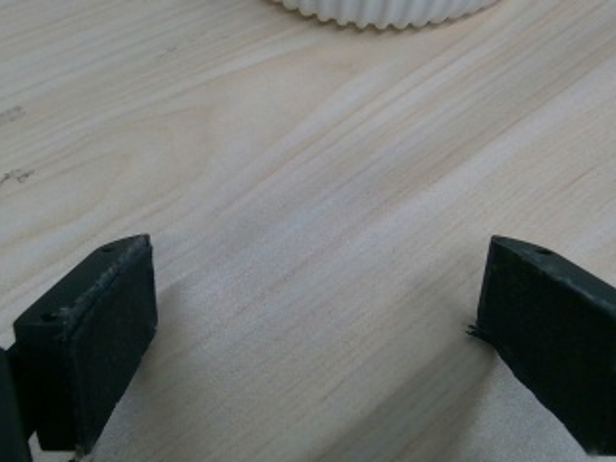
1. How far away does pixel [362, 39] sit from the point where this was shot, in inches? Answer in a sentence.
From where the picture was taken, pixel [362, 39] is about 6.2 inches away.
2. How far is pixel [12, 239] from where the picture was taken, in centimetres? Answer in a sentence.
Pixel [12, 239] appears at a camera distance of 11.3 centimetres.
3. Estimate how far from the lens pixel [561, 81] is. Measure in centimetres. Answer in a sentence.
The depth of pixel [561, 81] is 15.4 centimetres.
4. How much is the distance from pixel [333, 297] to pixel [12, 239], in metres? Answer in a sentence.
The Euclidean distance from pixel [333, 297] to pixel [12, 239] measures 0.092 metres.
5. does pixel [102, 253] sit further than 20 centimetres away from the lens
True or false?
false
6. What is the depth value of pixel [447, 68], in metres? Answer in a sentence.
In camera coordinates, pixel [447, 68] has a depth of 0.154 metres.
